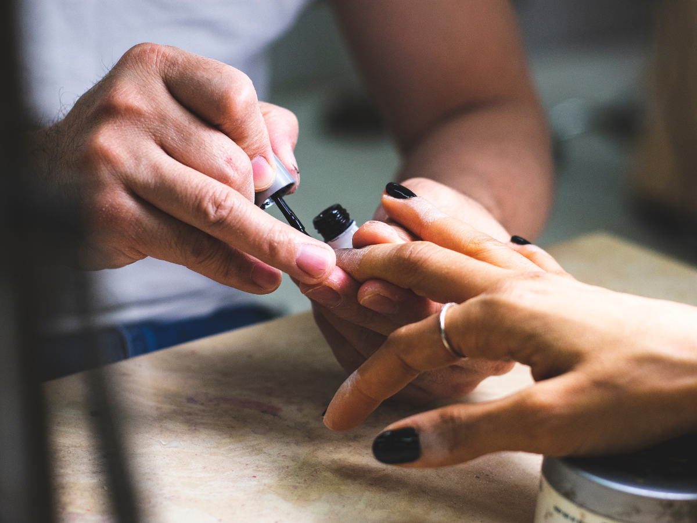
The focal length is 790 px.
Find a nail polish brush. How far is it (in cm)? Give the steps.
Pixel: (279, 194)
Endpoints: (274, 154), (300, 231)
Apparent span = sqrt((300 - 274)^2 + (231 - 154)^2) = 81 px
Actual span ≈ 3.4 cm
Depth = focal length * actual span / apparent span = 790 * 3.4 / 81 = 33.2 cm
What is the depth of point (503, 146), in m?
0.47
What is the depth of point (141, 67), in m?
0.30
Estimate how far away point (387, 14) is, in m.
0.48
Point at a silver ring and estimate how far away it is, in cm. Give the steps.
Pixel: (443, 329)
Endpoints: (442, 306), (455, 357)
Apparent span = sqrt((455 - 442)^2 + (357 - 306)^2) = 53 px
Actual span ≈ 1.8 cm
Depth = focal length * actual span / apparent span = 790 * 1.8 / 53 = 26.8 cm
